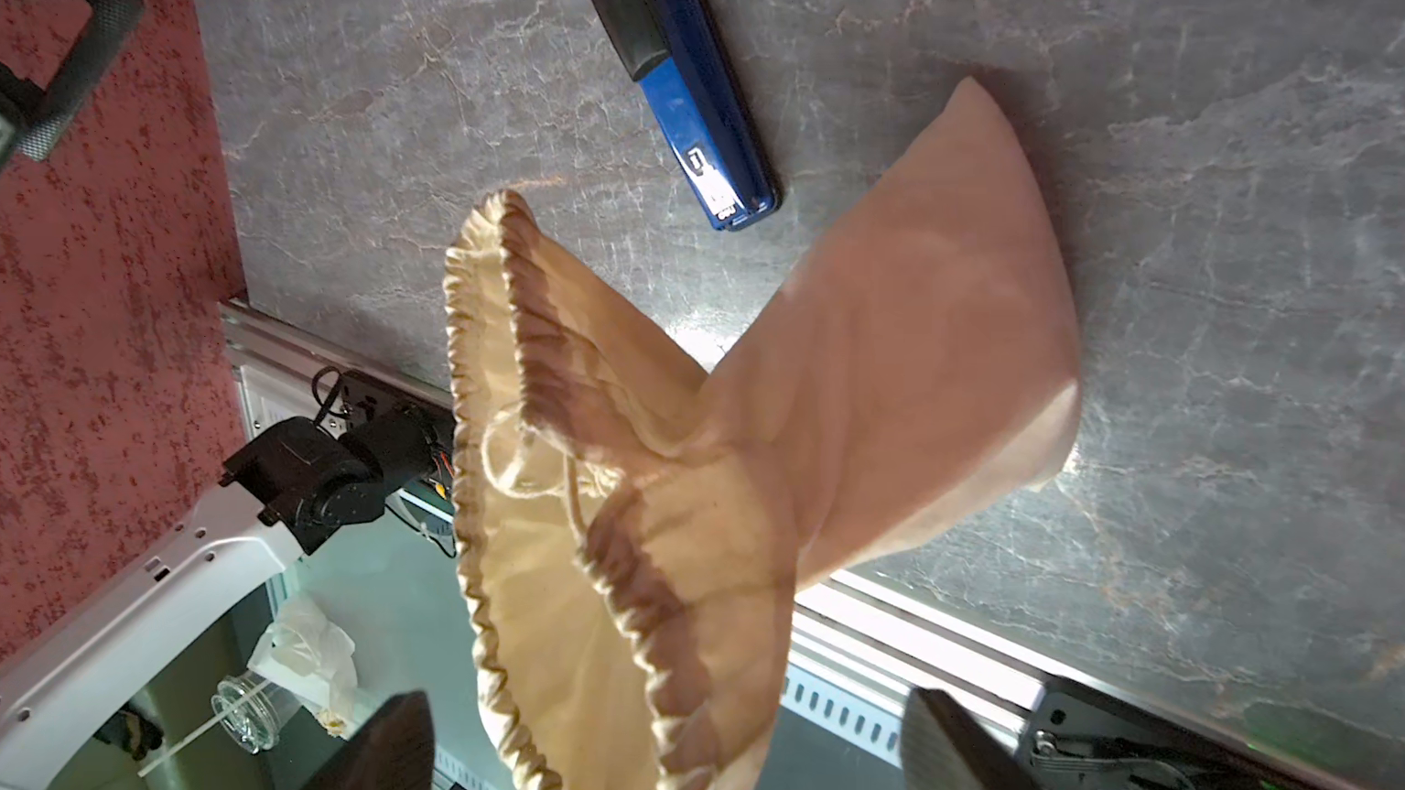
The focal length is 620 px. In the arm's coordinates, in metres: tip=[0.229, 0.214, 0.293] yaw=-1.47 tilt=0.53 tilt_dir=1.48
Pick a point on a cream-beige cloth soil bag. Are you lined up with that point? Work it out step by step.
Cream-beige cloth soil bag: at (665, 494)
Going straight down, the gripper lands at: (690, 685)
Gap right in the image: about -0.020 m
Gap up in the image: about 0.015 m
Image right, in the arm's axes = (cos(yaw), sin(yaw)) = (cos(-1.47), sin(-1.47)) = (0.101, -0.995)
Image up, in the arm's axes = (-sin(yaw), cos(yaw)) = (0.995, 0.101)
Move = gap right * image right + gap up * image up = -0.020 * (0.101, -0.995) + 0.015 * (0.995, 0.101) = (0.013, 0.021) m
Goal = tip + move = (0.229, 0.214) + (0.013, 0.021) = (0.242, 0.235) m
Distance to move = sqrt(0.013^2 + 0.021^2) = 0.025 m
Lined up (within 0.02 m)? 0.025 >= 0.02, so no
